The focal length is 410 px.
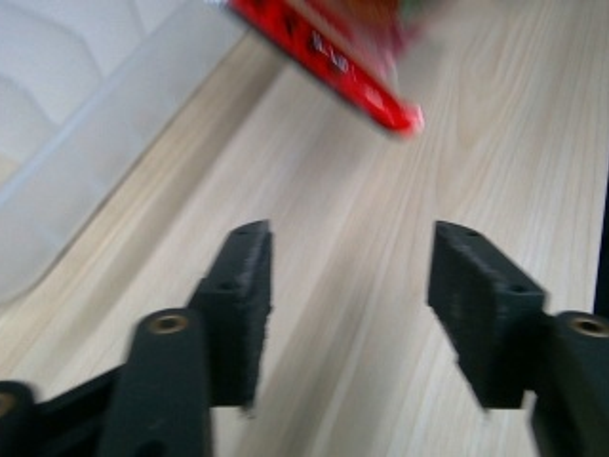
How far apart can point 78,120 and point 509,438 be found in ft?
0.60

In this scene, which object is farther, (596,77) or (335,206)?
(596,77)

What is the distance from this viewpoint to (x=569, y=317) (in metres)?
0.07

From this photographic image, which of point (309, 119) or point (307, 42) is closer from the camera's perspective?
point (307, 42)

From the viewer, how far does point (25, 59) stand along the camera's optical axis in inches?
8.43

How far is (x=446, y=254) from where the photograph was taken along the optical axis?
9.4 centimetres

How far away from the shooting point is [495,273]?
76mm

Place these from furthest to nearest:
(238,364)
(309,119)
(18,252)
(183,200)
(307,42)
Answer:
1. (309,119)
2. (183,200)
3. (18,252)
4. (307,42)
5. (238,364)

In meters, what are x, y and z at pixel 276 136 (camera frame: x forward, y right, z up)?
(0.199, -0.013, 0.044)

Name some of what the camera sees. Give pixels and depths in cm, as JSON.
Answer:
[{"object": "tub", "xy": [27, 122], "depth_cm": 19.5}]

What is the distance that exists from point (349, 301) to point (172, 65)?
125 mm

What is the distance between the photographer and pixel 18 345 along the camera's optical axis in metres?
0.15

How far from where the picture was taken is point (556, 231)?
0.18 metres

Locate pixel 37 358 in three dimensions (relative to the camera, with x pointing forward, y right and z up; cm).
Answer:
(14.8, -9.4, -4.6)

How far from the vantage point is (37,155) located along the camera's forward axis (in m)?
0.13

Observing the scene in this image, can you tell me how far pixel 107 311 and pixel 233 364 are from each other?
10.1cm

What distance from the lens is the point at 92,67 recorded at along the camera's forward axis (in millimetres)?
213

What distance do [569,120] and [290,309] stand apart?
17.6 centimetres
